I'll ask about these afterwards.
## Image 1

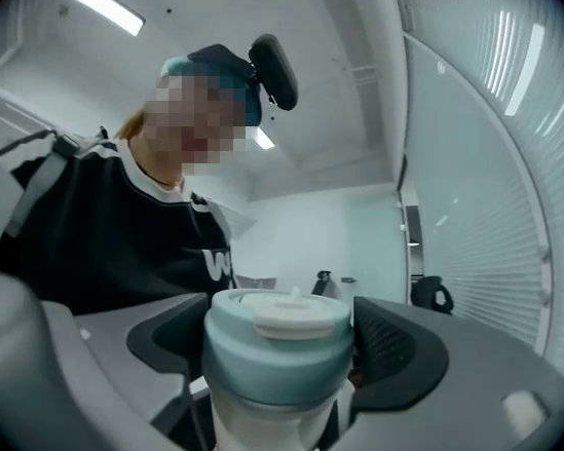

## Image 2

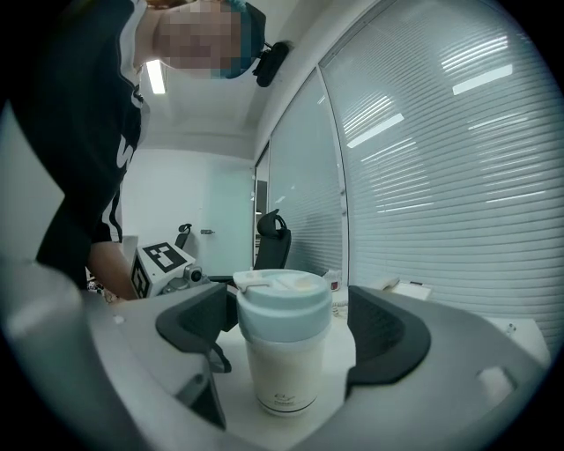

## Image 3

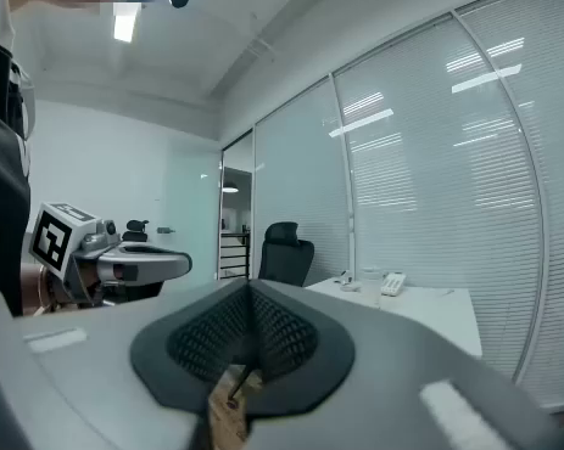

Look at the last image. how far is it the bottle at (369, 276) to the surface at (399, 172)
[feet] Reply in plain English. The distance is about 2.3 ft.
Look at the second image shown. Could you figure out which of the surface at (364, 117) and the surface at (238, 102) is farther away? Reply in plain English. It would be the surface at (238, 102).
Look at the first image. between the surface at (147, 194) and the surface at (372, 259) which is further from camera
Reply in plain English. The surface at (372, 259) is further away.
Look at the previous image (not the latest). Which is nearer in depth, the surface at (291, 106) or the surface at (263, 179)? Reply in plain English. The surface at (291, 106).
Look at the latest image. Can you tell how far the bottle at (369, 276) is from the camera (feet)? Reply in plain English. Roughly 2.3 ft.
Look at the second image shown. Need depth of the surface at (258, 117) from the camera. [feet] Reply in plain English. I'd estimate 7.7 ft.
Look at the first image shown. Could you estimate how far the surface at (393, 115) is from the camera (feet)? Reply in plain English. I'd estimate 4.1 ft.
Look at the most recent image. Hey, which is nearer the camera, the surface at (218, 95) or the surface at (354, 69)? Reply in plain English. The surface at (354, 69).
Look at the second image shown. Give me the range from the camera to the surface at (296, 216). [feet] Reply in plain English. Around 3.2 ft.
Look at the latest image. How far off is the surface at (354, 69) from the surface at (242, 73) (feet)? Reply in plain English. About 6.4 ft, straight-line.
